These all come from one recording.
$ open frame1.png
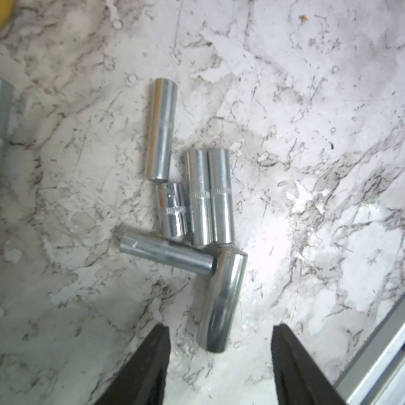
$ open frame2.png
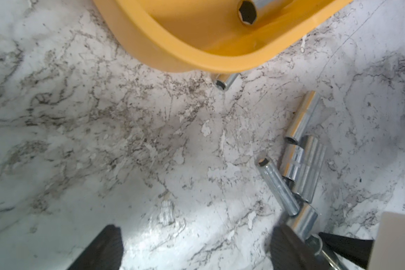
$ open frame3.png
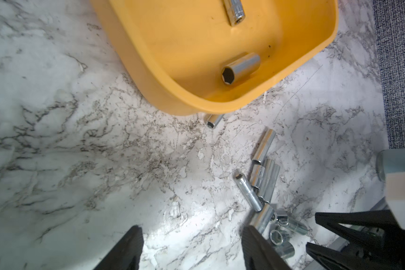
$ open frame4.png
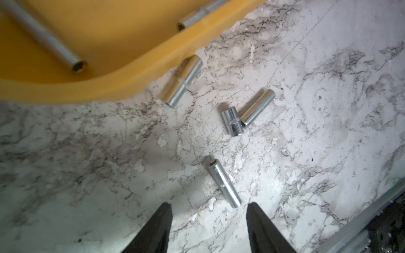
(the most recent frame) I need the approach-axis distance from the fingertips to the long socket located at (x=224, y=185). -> It's 2.9 centimeters.
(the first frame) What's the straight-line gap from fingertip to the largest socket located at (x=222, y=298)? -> 1.8 centimeters in a straight line.
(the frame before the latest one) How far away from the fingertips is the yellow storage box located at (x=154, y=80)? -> That's about 8.3 centimeters.
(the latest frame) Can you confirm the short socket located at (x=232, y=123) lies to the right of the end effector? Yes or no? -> Yes.
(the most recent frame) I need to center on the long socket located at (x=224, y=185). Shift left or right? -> Right, judging by the image.
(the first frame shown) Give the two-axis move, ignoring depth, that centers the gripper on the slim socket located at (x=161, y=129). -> 2.6 centimeters left and 7.0 centimeters up to line up with the slim socket located at (x=161, y=129).
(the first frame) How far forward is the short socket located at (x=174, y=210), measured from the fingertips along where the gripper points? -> 3.4 centimeters.
